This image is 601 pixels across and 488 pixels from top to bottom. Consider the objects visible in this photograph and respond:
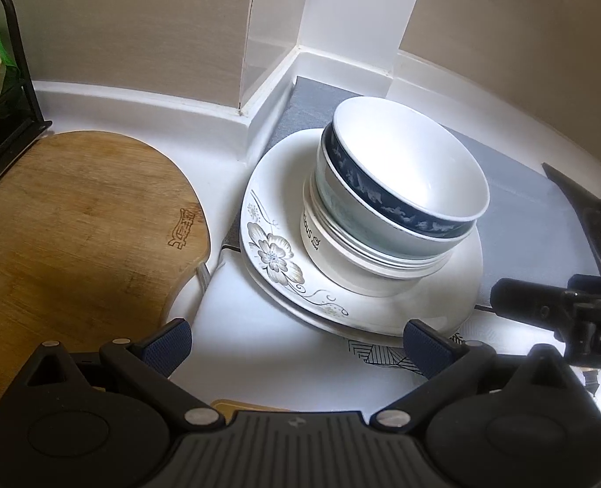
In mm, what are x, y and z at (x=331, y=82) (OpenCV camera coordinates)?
(49, -252, 461)

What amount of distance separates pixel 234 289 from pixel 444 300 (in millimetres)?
164

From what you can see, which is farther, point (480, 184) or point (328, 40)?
point (328, 40)

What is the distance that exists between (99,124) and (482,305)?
0.482 metres

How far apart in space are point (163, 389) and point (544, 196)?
0.582 m

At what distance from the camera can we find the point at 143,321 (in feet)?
0.690

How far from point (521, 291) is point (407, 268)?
0.268 ft

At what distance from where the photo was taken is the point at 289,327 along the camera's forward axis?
22.8 centimetres

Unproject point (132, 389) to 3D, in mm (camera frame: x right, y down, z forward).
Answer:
(-44, 38, 71)

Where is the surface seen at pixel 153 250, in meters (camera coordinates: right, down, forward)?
(-0.118, 0.005, 0.244)

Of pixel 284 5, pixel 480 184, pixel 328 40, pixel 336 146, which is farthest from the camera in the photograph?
pixel 328 40

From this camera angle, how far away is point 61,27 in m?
0.231

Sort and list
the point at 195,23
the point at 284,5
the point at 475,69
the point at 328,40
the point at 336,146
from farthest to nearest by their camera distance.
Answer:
the point at 475,69 → the point at 328,40 → the point at 284,5 → the point at 195,23 → the point at 336,146

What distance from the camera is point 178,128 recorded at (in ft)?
1.032

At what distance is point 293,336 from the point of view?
0.224 m

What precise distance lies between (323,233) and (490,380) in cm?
14.9

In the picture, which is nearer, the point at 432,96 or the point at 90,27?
the point at 90,27

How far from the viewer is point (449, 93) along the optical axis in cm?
55.1

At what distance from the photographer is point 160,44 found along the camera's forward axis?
25.0 centimetres

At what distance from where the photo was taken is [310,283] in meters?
0.235

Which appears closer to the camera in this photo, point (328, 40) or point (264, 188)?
point (264, 188)

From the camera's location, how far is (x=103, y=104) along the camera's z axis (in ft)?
0.999

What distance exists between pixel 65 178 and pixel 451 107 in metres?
0.629
